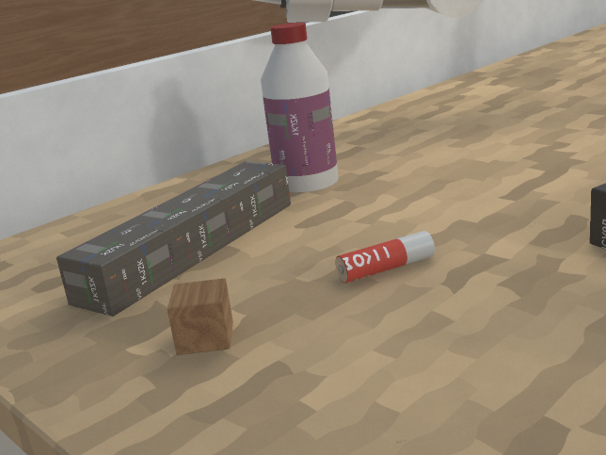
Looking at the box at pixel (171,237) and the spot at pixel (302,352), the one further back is the box at pixel (171,237).
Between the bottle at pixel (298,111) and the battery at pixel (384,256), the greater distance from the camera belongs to the bottle.
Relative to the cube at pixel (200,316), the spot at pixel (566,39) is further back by 0.782 m.
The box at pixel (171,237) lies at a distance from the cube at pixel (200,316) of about 0.112 m.
